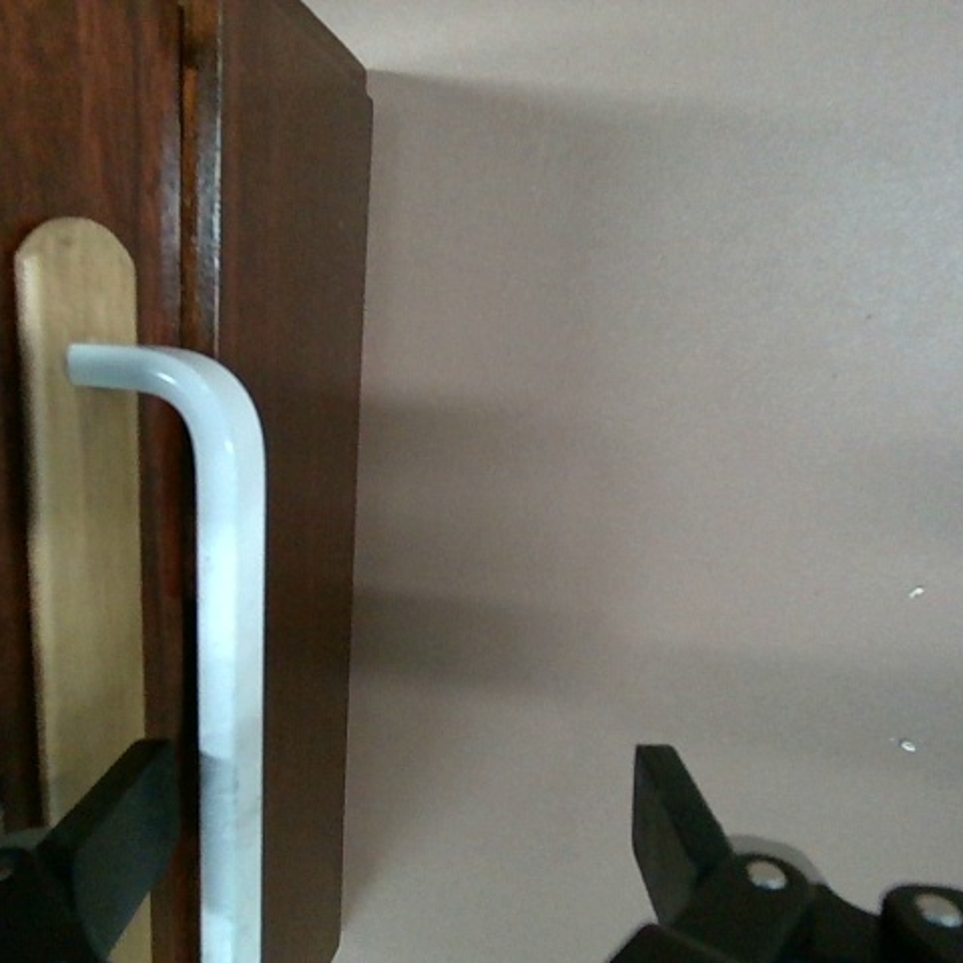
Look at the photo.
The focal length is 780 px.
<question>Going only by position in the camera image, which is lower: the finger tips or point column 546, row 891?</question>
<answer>In the camera image, point column 546, row 891 appears lower than the finger tips.</answer>
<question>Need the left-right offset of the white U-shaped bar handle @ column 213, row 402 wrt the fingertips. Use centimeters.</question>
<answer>My estimate is 2.9 centimeters to the left.</answer>
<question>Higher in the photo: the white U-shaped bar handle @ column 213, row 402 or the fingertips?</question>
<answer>In the photo, the white U-shaped bar handle @ column 213, row 402 appears higher than the fingertips.</answer>
